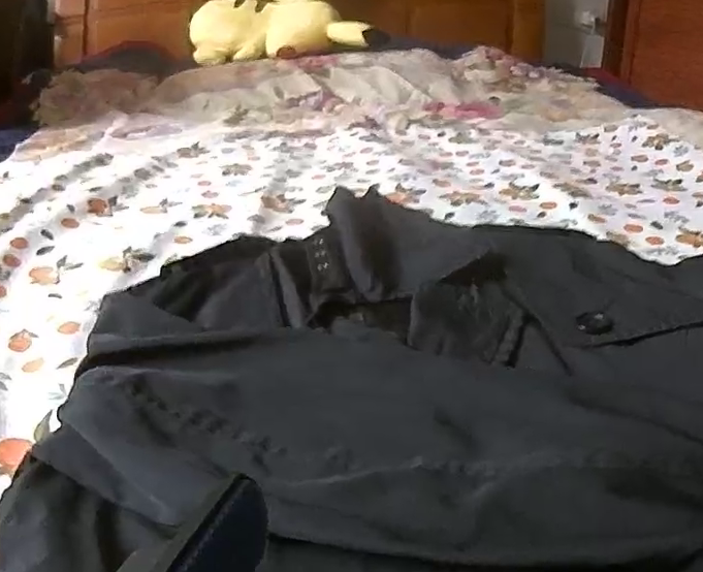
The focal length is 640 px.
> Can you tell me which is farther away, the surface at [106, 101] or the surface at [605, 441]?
The surface at [106, 101] is farther.
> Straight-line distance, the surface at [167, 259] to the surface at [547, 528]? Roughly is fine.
Approximately 17 inches.
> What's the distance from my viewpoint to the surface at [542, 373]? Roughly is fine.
It's 14 inches away.
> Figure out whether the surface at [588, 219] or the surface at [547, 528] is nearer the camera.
The surface at [547, 528], I think.
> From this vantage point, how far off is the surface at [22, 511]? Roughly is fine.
That's 10 inches.
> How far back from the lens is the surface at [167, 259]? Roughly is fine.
Somewhere near 22 inches.
